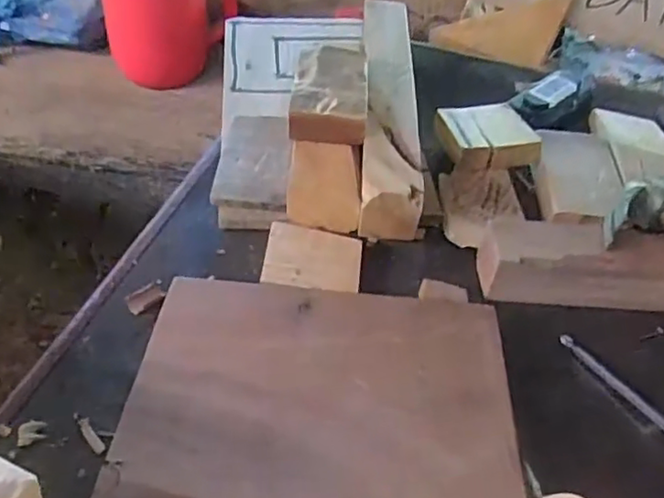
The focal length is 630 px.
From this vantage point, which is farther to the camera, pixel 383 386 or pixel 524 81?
pixel 524 81

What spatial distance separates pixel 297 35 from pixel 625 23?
38.7 cm

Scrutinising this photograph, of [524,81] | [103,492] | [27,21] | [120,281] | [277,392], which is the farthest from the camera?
[27,21]

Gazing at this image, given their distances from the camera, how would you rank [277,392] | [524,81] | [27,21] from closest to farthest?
[277,392], [524,81], [27,21]

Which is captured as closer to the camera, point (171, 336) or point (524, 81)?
point (171, 336)

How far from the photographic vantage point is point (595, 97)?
2.054 feet

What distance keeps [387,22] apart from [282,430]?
42.3cm

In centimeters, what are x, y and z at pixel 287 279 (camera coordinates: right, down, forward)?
(-3.1, 2.1, 43.9)

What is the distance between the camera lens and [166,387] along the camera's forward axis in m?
0.365

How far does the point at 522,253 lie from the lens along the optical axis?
1.430ft

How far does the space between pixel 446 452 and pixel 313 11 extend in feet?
2.465

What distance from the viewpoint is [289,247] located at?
1.506 feet

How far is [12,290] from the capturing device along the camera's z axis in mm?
1311

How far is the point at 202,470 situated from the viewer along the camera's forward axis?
0.334m

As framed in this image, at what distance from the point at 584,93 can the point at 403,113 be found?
22.4cm

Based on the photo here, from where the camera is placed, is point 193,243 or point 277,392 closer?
point 277,392

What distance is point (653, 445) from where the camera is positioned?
15.65 inches

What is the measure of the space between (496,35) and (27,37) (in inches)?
26.72

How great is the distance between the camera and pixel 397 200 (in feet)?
1.461

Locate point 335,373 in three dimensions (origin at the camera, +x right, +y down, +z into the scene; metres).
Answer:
(0.002, 0.074, 0.379)

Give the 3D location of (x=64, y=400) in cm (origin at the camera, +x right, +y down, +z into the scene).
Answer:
(-16.4, 9.3, 37.8)

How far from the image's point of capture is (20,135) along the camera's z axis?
3.270 feet
